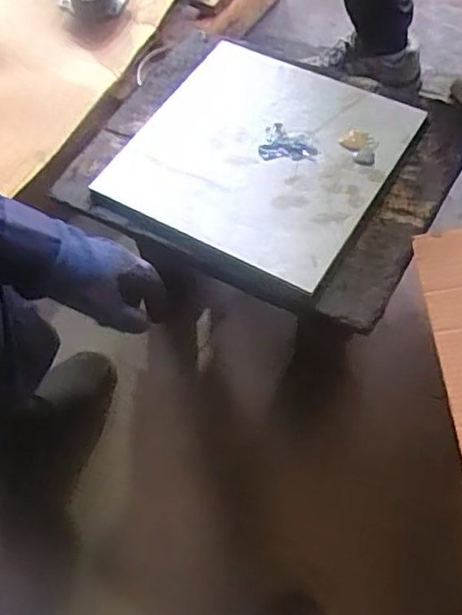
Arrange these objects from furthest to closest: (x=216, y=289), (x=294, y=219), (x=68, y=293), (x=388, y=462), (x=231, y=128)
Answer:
(x=216, y=289) > (x=388, y=462) > (x=231, y=128) > (x=294, y=219) > (x=68, y=293)

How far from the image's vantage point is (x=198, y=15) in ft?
4.080

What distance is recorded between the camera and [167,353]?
93.7 cm

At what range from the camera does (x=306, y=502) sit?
2.782 ft

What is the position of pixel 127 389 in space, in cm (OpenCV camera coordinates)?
(-15.4, 12.3, 91.3)

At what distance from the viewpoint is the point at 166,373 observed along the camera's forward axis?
929 mm

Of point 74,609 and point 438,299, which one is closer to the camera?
point 438,299

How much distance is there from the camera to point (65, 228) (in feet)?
1.756

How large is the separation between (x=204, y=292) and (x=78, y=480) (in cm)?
33.0

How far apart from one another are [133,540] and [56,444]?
0.173 metres

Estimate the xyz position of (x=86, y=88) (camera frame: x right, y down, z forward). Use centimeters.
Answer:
(-24.8, -37.3, 107.0)

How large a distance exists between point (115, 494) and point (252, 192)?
0.449m

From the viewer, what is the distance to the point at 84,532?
807 millimetres

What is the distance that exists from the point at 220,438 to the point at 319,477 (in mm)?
152

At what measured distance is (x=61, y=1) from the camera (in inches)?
47.31

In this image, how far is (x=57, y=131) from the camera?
1.028 m

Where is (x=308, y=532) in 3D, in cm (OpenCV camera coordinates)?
(10.5, 30.5, 82.3)

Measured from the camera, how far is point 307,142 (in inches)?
29.75

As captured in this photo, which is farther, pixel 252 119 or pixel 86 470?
pixel 86 470

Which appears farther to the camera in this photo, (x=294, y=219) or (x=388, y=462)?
(x=388, y=462)

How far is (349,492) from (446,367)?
1.117 feet

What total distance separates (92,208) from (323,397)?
428 mm

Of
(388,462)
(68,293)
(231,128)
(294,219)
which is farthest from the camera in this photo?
(388,462)
